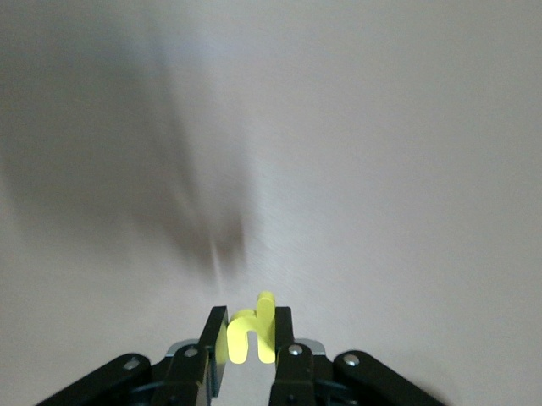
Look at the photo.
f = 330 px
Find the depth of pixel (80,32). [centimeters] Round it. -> Somewhere near 17 cm.
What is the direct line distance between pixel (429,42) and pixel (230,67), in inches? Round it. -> Straight line: 5 in.
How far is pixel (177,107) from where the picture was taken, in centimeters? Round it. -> About 18 cm.
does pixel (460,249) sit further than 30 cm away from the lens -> No.
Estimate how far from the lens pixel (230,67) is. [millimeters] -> About 186 mm.
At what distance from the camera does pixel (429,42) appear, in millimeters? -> I'd say 211 mm.
